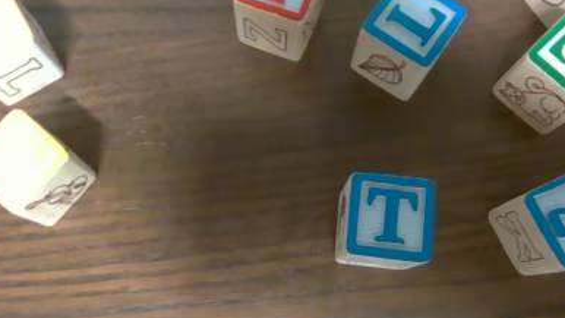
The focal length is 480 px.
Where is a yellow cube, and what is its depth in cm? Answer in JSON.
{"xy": [34, 176], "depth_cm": 17.3}
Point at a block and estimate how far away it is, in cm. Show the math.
Position in the image: (417, 16)
Edge pixels: (371, 13), (438, 58)
Size in pixels = √((438 - 371)² + (58 - 13)²) = 81 px
Real size ≈ 3.0 cm
Depth = focal length · real size / size in pixels = 480 · 3.0 / 81 = 17.8 cm
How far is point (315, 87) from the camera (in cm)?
20.7
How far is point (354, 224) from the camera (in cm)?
16.5
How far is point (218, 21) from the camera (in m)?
0.215
